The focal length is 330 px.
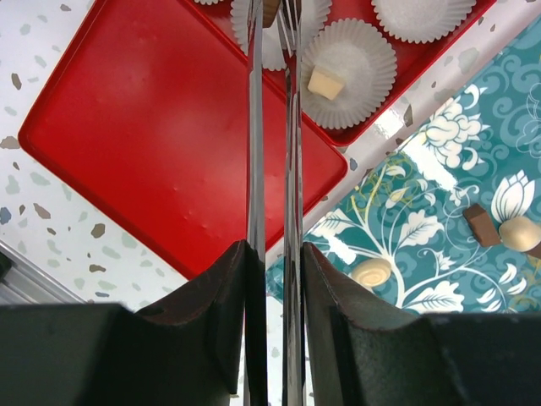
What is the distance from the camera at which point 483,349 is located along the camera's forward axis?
0.032m

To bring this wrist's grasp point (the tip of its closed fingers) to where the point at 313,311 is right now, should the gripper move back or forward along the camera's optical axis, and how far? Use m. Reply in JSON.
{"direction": "back", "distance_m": 0.047}

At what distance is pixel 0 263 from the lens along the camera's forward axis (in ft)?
1.179

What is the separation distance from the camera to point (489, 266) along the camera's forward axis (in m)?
0.321

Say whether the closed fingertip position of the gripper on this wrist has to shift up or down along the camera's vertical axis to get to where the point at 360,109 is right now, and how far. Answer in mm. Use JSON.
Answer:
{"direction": "up", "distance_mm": 96}

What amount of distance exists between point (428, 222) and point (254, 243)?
23.2 cm

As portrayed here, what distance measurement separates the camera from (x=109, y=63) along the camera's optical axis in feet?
0.944

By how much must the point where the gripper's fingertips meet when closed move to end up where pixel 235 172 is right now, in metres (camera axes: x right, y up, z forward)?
(-0.038, 0.052, 0.164)

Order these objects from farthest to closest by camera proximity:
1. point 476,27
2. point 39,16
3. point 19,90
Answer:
point 19,90 → point 39,16 → point 476,27

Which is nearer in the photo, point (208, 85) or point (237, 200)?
point (208, 85)

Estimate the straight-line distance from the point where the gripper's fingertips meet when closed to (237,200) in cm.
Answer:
17.8

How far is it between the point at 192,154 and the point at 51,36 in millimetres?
154

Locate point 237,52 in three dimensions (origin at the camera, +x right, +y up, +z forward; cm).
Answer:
(-3.3, 13.0, 27.6)

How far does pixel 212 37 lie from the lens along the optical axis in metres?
0.274

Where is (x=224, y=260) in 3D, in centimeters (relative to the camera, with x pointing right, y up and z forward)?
(-1.8, -1.8, 11.7)

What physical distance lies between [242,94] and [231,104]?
0.013 m

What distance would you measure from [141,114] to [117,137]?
0.109 feet

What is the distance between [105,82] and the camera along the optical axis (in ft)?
0.964

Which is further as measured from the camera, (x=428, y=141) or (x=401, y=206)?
(x=401, y=206)

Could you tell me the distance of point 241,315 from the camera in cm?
12.2

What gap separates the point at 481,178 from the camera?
29.3 centimetres

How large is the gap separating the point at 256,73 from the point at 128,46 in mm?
204

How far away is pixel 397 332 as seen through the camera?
0.138 ft

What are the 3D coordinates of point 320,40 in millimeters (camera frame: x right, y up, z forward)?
(33, 127, 250)

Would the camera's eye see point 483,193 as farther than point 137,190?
No

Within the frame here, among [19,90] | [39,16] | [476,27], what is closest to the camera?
[476,27]

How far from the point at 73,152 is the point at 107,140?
0.038 meters
